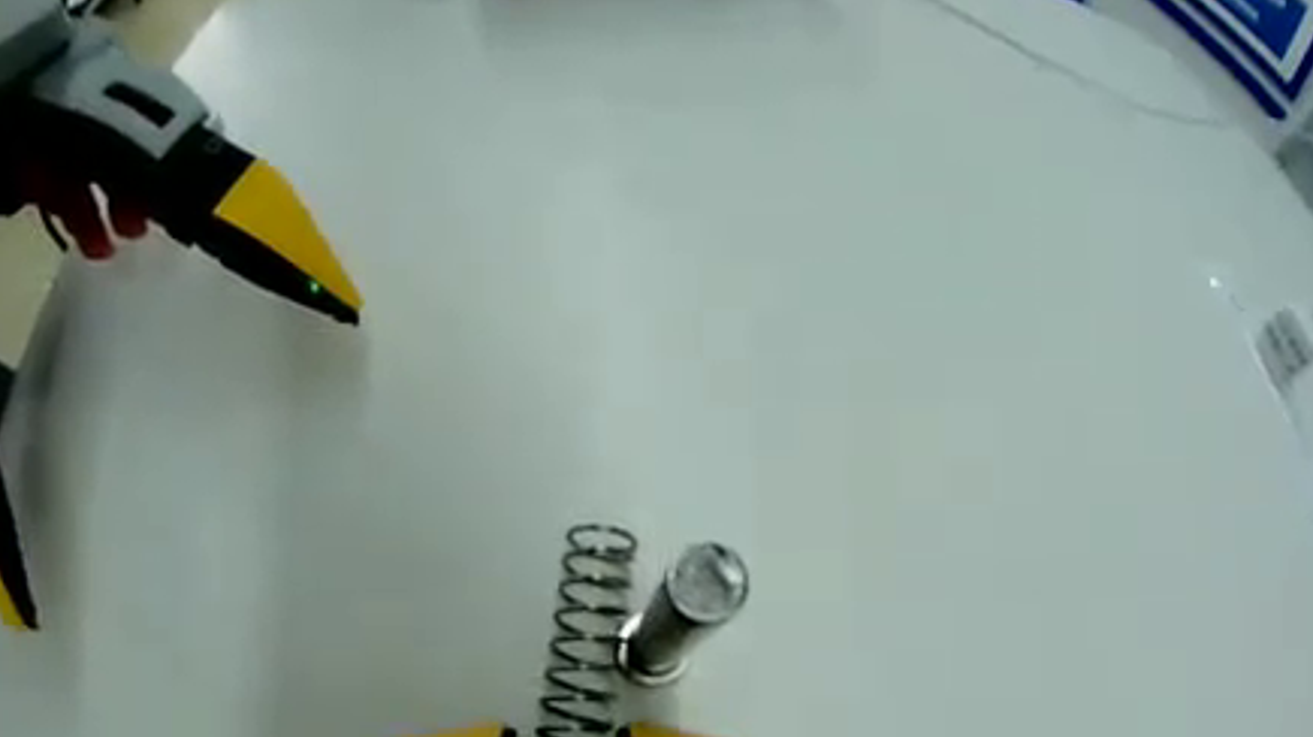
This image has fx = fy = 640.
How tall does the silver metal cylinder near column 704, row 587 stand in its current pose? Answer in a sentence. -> Its top is 6.0 centimeters up.
